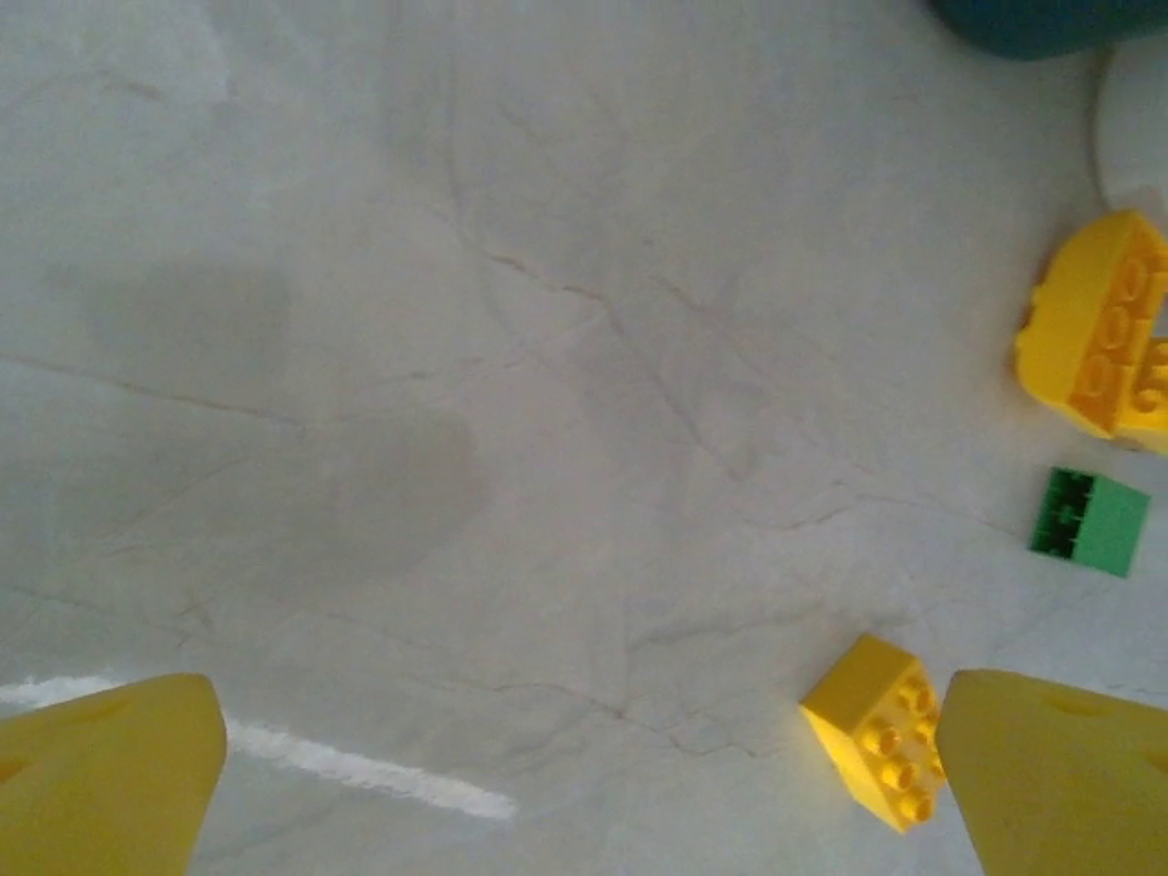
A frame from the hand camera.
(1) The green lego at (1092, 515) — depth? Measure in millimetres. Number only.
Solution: 239
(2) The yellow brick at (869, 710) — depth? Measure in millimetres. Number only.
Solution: 195
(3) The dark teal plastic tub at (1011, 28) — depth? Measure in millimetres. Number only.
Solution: 182
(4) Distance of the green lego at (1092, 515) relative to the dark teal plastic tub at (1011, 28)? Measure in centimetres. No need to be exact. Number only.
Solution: 16
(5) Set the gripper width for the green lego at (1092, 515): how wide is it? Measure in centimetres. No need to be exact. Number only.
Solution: 3
